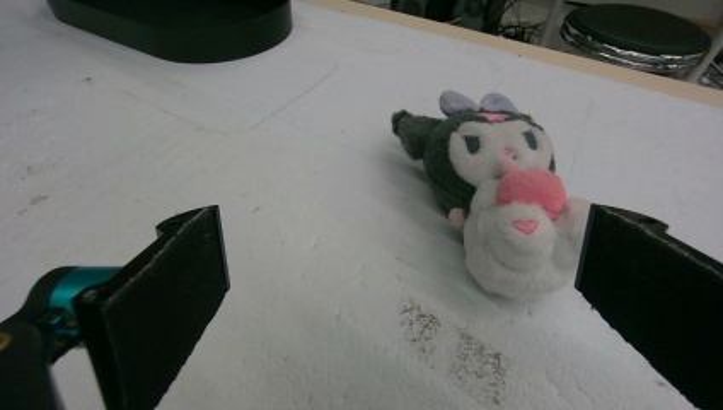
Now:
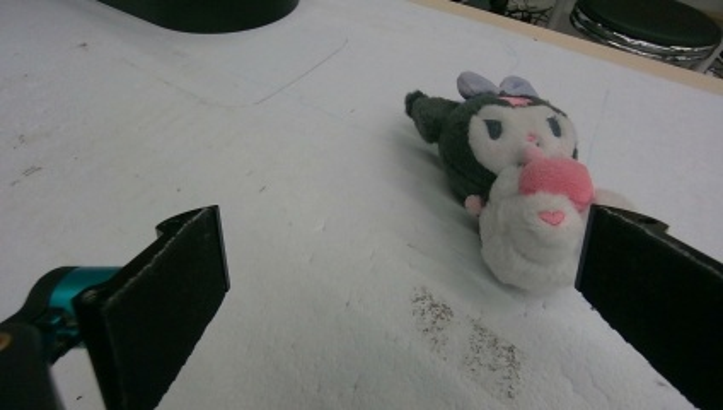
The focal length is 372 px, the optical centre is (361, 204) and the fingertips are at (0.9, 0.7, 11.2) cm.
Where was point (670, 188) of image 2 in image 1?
[653, 194]
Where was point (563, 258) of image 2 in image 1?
[540, 265]
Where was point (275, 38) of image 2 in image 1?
[269, 65]
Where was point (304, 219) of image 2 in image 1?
[296, 237]
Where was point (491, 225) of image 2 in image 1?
[473, 236]
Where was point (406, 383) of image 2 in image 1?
[395, 392]
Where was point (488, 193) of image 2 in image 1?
[469, 206]
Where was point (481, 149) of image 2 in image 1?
[461, 164]
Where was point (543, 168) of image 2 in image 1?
[517, 179]
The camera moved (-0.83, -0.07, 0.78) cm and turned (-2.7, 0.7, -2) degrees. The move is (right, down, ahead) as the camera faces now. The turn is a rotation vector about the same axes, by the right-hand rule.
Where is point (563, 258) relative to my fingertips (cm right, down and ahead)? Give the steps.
In image 1: (540, 265)
Lens distortion: small
With the camera's turn undone = (540, 265) rotated by (2.7, -0.7, 2) degrees = (531, 253)
Parallax in x = 531 − 563 = -32 px
Pixels from centre = 531 − 361 = 170 px
Depth = (focal length × move right − pixels from centre × move ahead) ÷ parallax = (372 × (-0.83) − 170 × 0.78) ÷ (-32) = (-308.76 − 132.6) ÷ (-32) = -441.36 ÷ (-32) = 13.8 cm
Right of the camera = (x − centre x) × depth ÷ focal length = (563 − 361) × 13.8 ÷ 372 = 7.5 cm
Down from the camera = (y − centre y) × depth ÷ focal length = (258 − 204) × 13.8 ÷ 372 = 2.0 cm
From the fingertips = (right, down, depth) − fingertips = (7.5, 2.0, 13.8) − (0.9, 0.7, 11.2) = (6.6, 1.3, 2.6) cm
Would the fingertips close on that exact spot? no
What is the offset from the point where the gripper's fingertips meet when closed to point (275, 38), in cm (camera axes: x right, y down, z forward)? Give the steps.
In image 1: (269, 65)
Lens distortion: small
With the camera's turn undone = (269, 65) rotated by (2.7, -0.7, 2) degrees = (268, 41)
Parallax in x = 268 − 275 = -7 px, too small to triangulate
Estimated depth ≈ 31.2 cm
Right of the camera = (x − centre x) × depth ÷ focal length = (275 − 361) × 31.2 ÷ 372 = -7.2 cm
Down from the camera = (y − centre y) × depth ÷ focal length = (38 − 204) × 31.2 ÷ 372 = -13.9 cm
From the fingertips = (right, down, depth) − fingertips = (-7.2, -13.9, 31.2) − (0.9, 0.7, 11.2) = (-8.1, -14.6, 20.0) cm
Would the fingertips close on that exact spot? no
